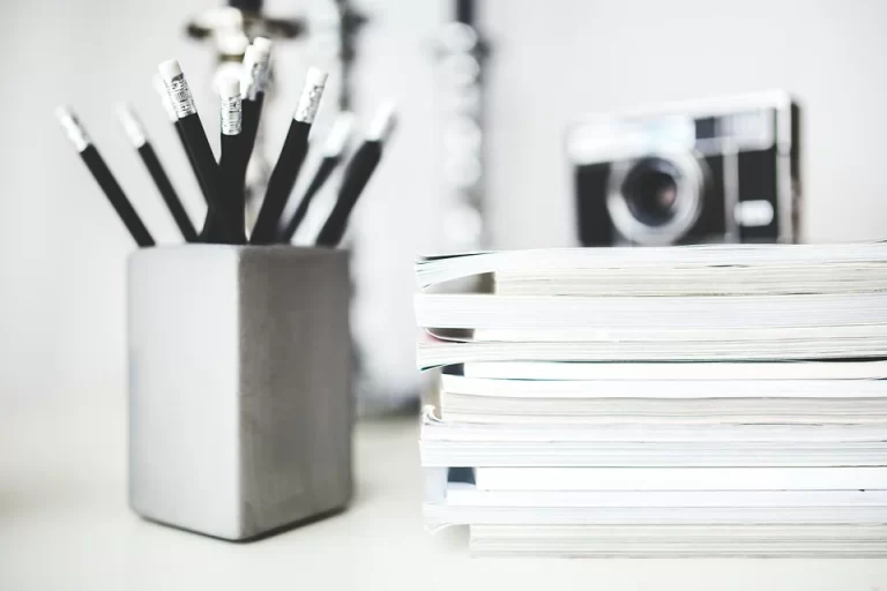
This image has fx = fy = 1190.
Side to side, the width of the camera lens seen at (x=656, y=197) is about 5.0 cm.
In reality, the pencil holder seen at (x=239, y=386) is 7.3 cm wide.
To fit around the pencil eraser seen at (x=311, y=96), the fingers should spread 0.6 cm.
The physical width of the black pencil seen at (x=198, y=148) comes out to 0.8 cm.
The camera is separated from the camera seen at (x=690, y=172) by 61.8 cm.
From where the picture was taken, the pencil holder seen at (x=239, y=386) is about 38.5 cm away.
